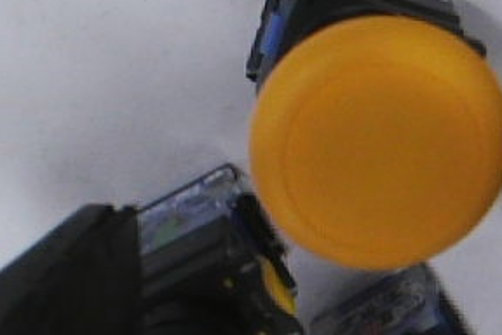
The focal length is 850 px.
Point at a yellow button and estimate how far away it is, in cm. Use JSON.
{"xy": [380, 126], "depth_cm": 12.1}
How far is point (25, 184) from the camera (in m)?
0.198
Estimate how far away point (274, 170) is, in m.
0.122
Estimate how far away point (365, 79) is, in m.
0.119
